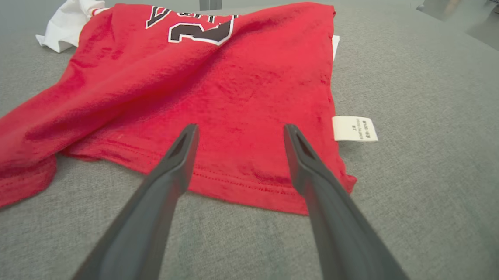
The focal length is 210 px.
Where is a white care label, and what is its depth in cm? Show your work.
Pixel: (354, 127)
Edge pixels: (333, 128), (374, 129)
Size in the image = √((374 - 333)² + (129 - 128)²) = 41 px
Actual size ≈ 3.2 cm
Distance = focal length × actual size / size in the image = 210 × 3.2 / 41 = 16.4 cm
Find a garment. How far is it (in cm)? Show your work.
Pixel: (159, 75)
Edge pixels: (9, 113), (334, 106)
Size in the image = √((334 - 9)² + (113 - 106)²) = 325 px
Actual size ≈ 27.6 cm
Distance = focal length × actual size / size in the image = 210 × 27.6 / 325 = 17.8 cm
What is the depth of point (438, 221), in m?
0.161
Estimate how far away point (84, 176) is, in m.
0.152
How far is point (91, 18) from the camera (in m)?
0.239
